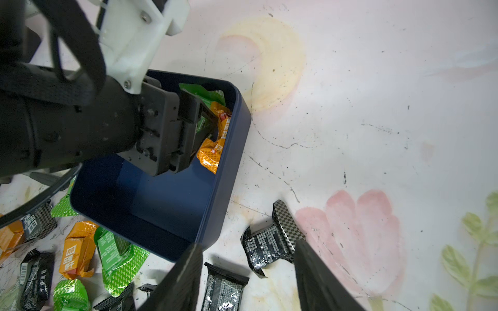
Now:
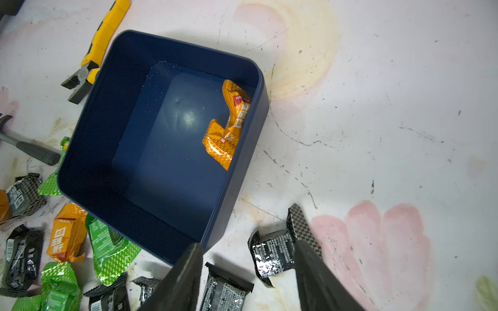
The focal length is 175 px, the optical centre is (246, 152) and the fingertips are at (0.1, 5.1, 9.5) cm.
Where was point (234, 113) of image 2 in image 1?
[221, 127]
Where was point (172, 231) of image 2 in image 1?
[173, 237]
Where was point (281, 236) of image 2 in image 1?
[269, 229]
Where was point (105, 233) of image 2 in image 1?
[112, 246]
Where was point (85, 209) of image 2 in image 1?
[96, 223]
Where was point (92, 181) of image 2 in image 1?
[100, 199]
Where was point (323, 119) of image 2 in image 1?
[297, 124]
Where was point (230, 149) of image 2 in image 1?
[219, 158]
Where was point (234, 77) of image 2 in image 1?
[218, 98]
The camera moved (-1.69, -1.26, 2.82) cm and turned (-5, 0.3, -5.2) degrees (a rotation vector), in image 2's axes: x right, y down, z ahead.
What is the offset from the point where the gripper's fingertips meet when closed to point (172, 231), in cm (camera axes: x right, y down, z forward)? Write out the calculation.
In image 1: (173, 237)
Lens distortion: small
Without the rotation = (173, 237) rotated by (5, -0.3, 5.2) degrees = (168, 212)
Disparity in y = 212 - 231 = -19 px
Pixels from centre = 212 - 152 = 60 px
Depth = (focal length * move down - pixels from centre * move ahead) / disparity = (175 * (-1.26) - 60 * 2.82) / (-19) = (-220.5 - 169.2) / (-19) = -389.7 / (-19) = 20.5 cm
Right of the camera: about -8.6 cm
Down from the camera: about 8.6 cm
Offset = (right, down, depth) - fingertips = (-8.6, 8.6, 20.5) - (0.1, 5.1, 9.5) = (-8.7, 3.5, 11.0) cm
Is that point where the fingertips would close? no
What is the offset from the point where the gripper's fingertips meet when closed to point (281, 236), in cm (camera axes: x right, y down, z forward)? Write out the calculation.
In image 1: (269, 229)
Lens distortion: small
Without the rotation = (269, 229) rotated by (5, -0.3, 5.2) degrees = (261, 213)
Disparity in y = 213 - 236 = -23 px
Pixels from centre = 213 - 152 = 61 px
Depth = (focal length * move down - pixels from centre * move ahead) / disparity = (175 * (-1.26) - 61 * 2.82) / (-23) = (-220.5 - 172.02) / (-23) = -392.52 / (-23) = 17.1 cm
Right of the camera: about 3.5 cm
Down from the camera: about 7.6 cm
Offset = (right, down, depth) - fingertips = (3.5, 7.6, 17.1) - (0.1, 5.1, 9.5) = (3.4, 2.5, 7.6) cm
Is that point where the fingertips would close? no
